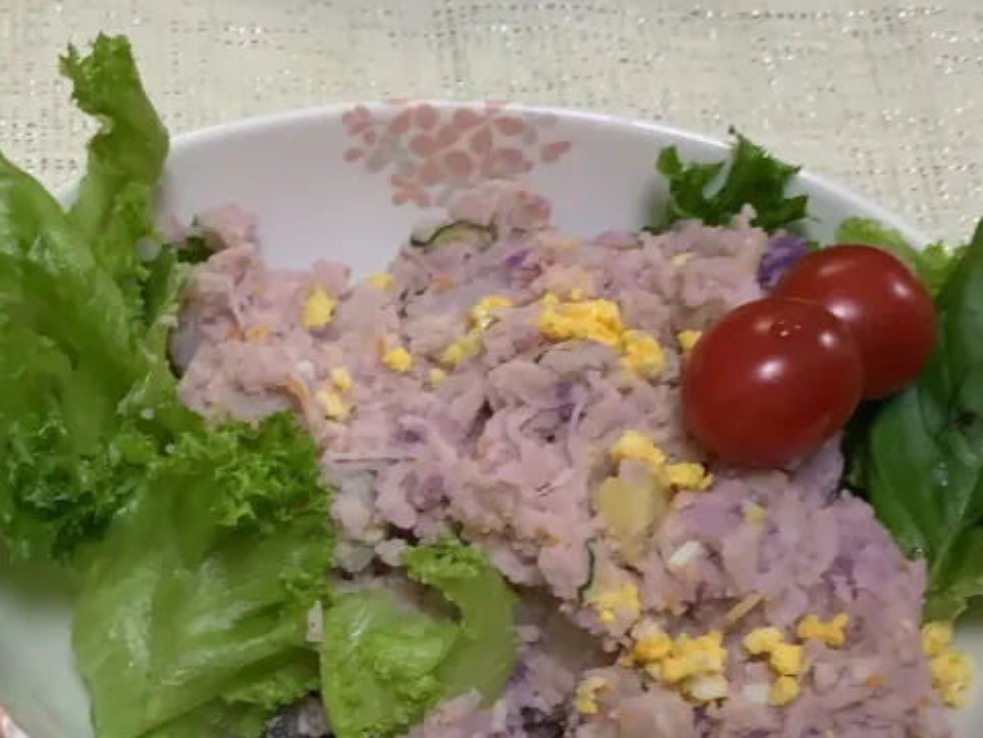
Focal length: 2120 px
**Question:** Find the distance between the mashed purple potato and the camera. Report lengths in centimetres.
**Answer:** 38.3

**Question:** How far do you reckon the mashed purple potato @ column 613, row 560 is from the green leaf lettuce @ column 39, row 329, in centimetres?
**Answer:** 11.5

